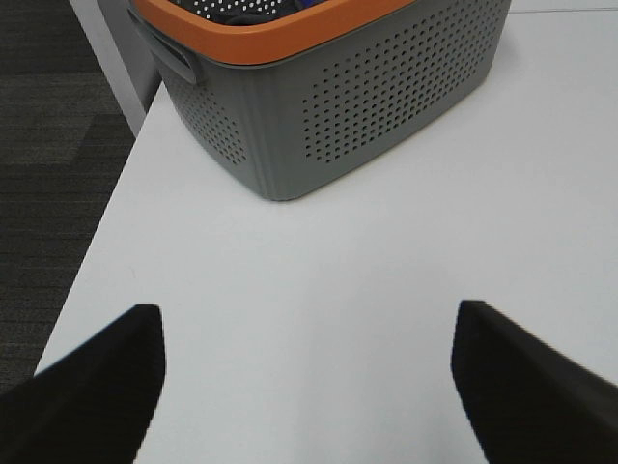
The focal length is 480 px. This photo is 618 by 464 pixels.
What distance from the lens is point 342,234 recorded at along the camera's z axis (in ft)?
1.459

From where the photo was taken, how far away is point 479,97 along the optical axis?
556 millimetres

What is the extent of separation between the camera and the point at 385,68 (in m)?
0.410

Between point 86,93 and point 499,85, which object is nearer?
point 499,85

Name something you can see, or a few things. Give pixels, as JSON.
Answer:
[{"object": "towel", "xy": [245, 11]}]

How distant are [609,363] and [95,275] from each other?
427 millimetres

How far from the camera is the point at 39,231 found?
1422 mm

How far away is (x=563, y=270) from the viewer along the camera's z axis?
15.90 inches

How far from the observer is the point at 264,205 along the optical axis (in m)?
0.476

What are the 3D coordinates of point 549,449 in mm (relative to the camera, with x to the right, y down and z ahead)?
(40, 39, 79)

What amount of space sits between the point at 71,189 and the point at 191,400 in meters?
1.349

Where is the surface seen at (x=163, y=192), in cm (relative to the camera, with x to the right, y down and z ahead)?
(-15.0, -1.9, 49.7)

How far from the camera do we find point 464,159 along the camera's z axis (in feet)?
1.623

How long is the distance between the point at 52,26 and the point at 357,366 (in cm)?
238.3

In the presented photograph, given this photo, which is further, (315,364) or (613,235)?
(613,235)

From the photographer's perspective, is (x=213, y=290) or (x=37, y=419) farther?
(x=213, y=290)

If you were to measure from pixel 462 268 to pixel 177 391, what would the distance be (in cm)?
25.2

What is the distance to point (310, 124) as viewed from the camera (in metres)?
0.401
